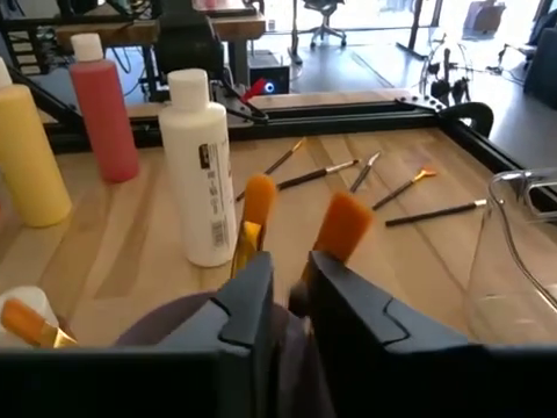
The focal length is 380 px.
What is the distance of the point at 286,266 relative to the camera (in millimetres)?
333

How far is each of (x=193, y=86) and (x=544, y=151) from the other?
262.3 cm

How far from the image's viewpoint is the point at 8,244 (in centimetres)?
35.4

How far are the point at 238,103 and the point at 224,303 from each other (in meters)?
0.516

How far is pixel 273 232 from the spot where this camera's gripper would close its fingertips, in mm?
262

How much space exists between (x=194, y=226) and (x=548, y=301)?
0.286 metres

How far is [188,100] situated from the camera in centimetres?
25.5

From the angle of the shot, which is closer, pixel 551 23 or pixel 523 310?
pixel 523 310

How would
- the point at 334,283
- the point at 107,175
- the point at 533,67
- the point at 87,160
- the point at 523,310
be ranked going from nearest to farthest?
1. the point at 334,283
2. the point at 523,310
3. the point at 107,175
4. the point at 87,160
5. the point at 533,67

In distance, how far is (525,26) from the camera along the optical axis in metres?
3.831

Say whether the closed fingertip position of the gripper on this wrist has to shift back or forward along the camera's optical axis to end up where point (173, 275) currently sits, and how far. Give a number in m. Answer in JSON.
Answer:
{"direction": "forward", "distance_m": 0.213}

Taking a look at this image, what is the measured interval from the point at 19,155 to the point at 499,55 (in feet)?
14.336

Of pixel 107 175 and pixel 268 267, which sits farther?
pixel 107 175

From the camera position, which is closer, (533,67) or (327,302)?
(327,302)

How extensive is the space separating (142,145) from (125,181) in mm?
94

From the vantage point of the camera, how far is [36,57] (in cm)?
139.5

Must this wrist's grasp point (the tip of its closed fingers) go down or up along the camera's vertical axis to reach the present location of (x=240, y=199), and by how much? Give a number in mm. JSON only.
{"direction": "up", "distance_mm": 29}

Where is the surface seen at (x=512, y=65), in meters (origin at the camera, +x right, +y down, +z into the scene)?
(2.199, -1.350, 3.602)

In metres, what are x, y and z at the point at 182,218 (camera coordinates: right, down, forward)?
(-0.079, 0.008, 0.308)

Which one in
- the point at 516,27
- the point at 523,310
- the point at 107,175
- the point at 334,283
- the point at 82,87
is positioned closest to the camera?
the point at 334,283

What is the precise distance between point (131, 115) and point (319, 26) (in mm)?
4097

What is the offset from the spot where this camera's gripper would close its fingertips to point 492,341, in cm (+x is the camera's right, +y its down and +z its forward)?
(14.5, 7.6, 16.1)

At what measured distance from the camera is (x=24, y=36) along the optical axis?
4.449 ft

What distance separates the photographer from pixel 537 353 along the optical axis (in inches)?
1.43

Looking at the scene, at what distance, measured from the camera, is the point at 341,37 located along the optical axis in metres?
4.224

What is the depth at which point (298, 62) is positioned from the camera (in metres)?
3.766

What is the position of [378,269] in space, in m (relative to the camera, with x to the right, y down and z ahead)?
(0.086, 0.052, 0.330)
